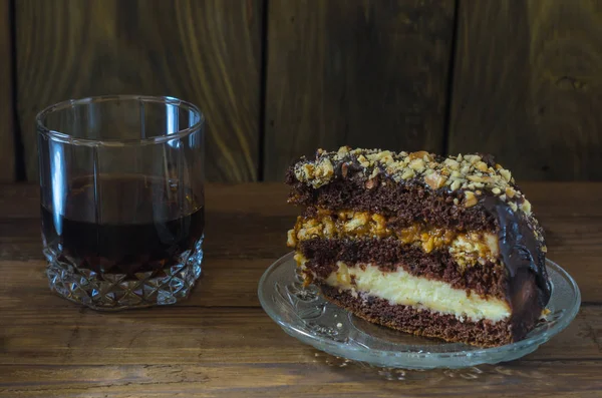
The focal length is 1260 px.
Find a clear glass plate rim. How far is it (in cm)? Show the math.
Location: (411, 354)
Endpoints: (264, 309), (565, 327)
Size in the image = √((565 − 264)² + (327 − 309)²) = 302 px
Physical size ≈ 13.3 cm
Distance = focal length × physical size ÷ size in the image = 1260 × 13.3 ÷ 302 = 55.5 cm
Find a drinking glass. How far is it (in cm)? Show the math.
Location: (122, 200)
Endpoints: (120, 95), (124, 308)
Size in the image = √((124 − 120)² + (308 − 95)²) = 213 px
Physical size ≈ 10.1 cm
Distance = focal length × physical size ÷ size in the image = 1260 × 10.1 ÷ 213 = 59.7 cm
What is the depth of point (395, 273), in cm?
59.6
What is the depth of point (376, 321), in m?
0.60
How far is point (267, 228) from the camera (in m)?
0.71
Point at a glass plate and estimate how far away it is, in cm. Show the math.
Location: (393, 343)
Endpoints: (267, 313), (559, 331)
Size in the image = √((559 − 267)² + (331 − 313)²) = 293 px
Physical size ≈ 13.4 cm
Distance = focal length × physical size ÷ size in the image = 1260 × 13.4 ÷ 293 = 57.6 cm
